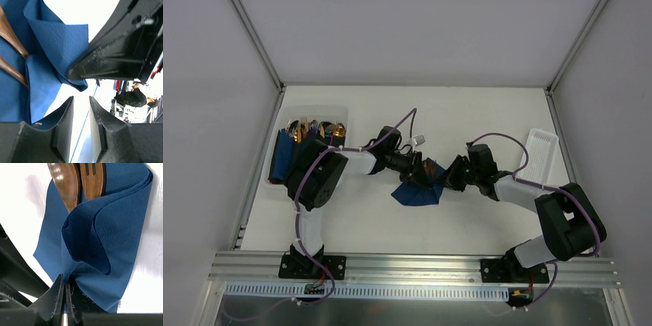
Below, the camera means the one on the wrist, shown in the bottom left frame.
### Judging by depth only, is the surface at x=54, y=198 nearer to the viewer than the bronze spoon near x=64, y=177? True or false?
False

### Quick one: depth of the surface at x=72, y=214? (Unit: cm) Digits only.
14.0

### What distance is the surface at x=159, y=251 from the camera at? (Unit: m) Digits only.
0.150

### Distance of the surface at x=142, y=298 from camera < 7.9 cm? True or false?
False

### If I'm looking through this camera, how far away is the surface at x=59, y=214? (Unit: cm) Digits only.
20.7

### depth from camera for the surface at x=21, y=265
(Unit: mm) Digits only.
161

